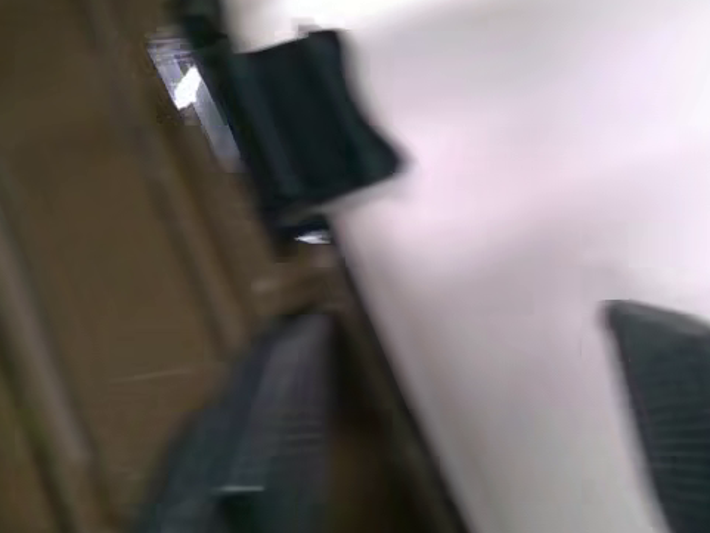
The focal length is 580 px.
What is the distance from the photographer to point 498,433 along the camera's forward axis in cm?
9.7

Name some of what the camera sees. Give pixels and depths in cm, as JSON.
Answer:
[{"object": "black latch", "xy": [306, 123], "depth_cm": 10.8}]

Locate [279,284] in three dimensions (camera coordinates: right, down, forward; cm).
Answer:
(-1.3, 0.3, 10.4)

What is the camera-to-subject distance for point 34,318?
102 mm

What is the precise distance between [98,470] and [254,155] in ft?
0.194

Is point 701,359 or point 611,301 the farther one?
point 611,301

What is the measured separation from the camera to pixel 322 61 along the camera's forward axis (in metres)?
0.111

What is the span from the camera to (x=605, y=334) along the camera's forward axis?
0.102 m

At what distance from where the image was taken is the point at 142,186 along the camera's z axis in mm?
107

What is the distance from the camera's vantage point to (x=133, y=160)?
0.108 m

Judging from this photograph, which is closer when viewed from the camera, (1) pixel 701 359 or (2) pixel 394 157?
(1) pixel 701 359

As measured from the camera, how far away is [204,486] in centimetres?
6.1

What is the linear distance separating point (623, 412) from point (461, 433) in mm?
28

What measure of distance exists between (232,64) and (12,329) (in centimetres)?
6.0

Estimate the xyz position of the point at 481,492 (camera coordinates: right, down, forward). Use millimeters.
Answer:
(21, 37, 93)

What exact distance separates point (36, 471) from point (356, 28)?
0.099 m

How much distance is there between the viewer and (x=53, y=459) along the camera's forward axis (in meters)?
0.097
